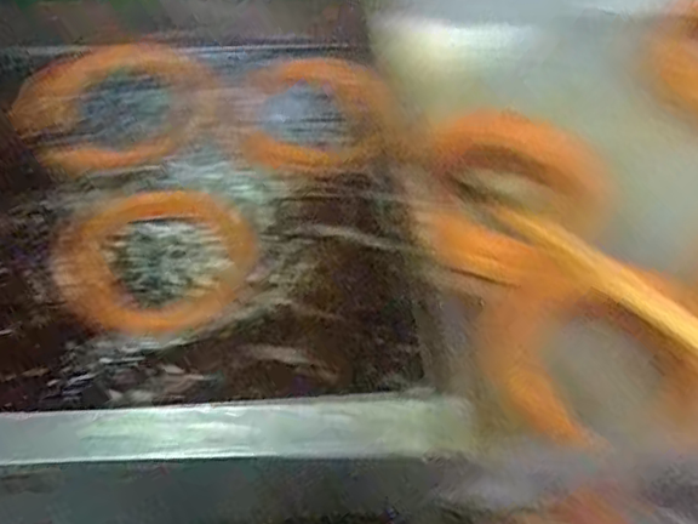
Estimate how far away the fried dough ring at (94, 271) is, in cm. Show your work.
Edges: (51, 259), (257, 259)
True size ≈ 20.5 cm
Apparent size = 257 - 51 = 206 px
Focal length ≈ 730 px
Depth = focal length * true size / apparent size = 730 * 20.5 / 206 = 72.6 cm
